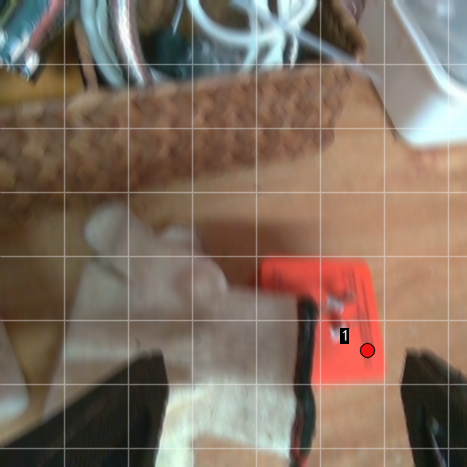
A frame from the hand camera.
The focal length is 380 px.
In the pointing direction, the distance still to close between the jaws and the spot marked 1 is 68 millimetres.
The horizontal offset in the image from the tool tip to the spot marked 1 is 40 millimetres right.
